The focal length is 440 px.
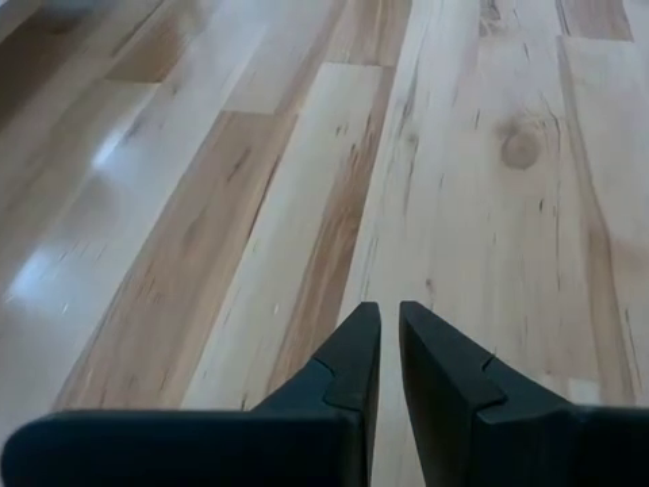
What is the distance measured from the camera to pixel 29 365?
16.1cm

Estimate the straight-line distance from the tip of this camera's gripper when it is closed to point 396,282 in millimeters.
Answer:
57

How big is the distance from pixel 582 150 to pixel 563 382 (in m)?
0.11

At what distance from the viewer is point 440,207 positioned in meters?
0.18

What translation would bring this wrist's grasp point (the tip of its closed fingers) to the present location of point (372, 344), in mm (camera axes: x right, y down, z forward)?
(-9, -2, -29)

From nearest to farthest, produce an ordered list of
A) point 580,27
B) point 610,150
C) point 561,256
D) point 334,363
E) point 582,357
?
point 334,363
point 582,357
point 561,256
point 610,150
point 580,27

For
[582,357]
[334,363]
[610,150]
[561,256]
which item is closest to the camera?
[334,363]

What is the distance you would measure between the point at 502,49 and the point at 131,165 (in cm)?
21.3

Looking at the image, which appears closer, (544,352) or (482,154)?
(544,352)

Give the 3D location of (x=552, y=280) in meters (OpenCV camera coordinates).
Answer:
(0.085, 0.014, 0.158)

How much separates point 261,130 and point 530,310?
0.498 feet

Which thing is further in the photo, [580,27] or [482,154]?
[580,27]

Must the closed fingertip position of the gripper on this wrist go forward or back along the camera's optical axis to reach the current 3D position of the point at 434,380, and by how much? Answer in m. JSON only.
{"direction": "back", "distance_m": 0.035}

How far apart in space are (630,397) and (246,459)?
0.14m

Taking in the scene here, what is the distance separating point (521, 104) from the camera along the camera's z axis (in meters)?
0.22

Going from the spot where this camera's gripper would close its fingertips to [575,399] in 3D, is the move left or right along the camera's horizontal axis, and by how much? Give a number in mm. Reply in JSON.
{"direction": "right", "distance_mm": 62}

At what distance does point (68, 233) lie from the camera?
0.20 m

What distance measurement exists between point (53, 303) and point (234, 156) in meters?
0.10

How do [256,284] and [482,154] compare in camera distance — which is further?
[482,154]

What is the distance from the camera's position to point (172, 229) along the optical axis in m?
0.19

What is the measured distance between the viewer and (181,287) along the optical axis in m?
0.17

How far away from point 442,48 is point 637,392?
20.6 cm

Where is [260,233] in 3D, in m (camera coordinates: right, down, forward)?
(-0.026, -0.004, 0.186)

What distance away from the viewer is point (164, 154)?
0.726 feet

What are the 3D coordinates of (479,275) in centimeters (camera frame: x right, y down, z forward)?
(5.9, 1.2, 16.2)

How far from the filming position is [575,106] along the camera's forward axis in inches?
8.37

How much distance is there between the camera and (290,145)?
216 millimetres
